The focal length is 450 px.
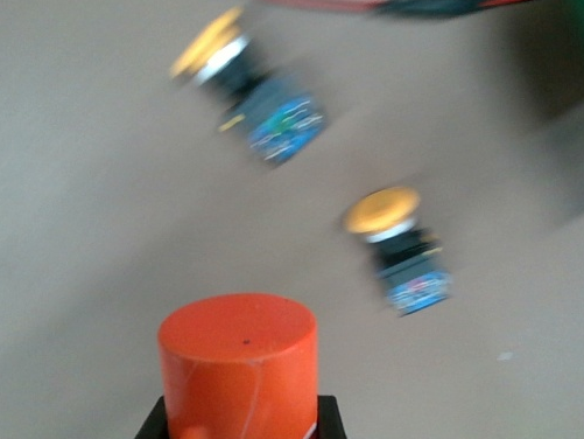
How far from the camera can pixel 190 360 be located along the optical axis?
11.4 centimetres

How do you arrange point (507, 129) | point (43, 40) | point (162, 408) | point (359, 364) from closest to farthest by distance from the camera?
point (162, 408), point (43, 40), point (507, 129), point (359, 364)

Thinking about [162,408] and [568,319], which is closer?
[162,408]

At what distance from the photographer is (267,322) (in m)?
0.133

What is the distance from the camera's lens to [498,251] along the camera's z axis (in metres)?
0.315

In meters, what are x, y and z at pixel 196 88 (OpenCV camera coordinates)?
(-0.056, -0.076, 0.266)

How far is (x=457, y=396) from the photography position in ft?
1.184

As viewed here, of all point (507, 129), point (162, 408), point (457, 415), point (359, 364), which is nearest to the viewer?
point (162, 408)

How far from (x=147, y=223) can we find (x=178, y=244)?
25 mm

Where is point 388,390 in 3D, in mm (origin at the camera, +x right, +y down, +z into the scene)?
(77, 137, 355)

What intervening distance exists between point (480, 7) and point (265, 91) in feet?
0.418

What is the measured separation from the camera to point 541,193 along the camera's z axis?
0.301 meters

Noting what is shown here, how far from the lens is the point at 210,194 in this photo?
0.289 m

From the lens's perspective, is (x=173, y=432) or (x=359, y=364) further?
(x=359, y=364)

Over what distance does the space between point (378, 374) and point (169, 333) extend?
0.259 m

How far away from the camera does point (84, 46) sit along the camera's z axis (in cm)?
25.3

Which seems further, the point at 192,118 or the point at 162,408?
the point at 192,118

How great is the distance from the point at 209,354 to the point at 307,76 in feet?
0.638

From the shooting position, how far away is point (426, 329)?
33.6 centimetres

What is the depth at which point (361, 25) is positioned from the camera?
258 millimetres

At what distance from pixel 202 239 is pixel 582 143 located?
0.248 meters

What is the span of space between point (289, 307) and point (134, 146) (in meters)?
0.178

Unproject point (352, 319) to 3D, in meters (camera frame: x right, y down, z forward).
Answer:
(0.044, 0.073, 0.329)
